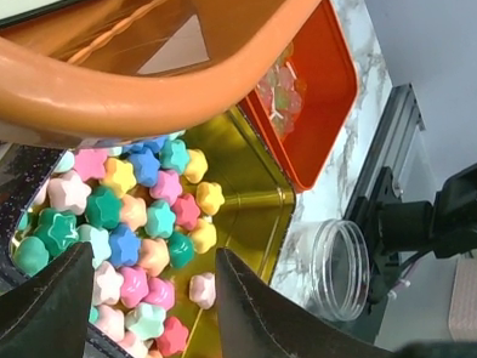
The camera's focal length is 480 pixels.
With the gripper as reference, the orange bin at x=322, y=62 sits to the right.
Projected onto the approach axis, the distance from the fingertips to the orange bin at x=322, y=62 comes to 0.31m.
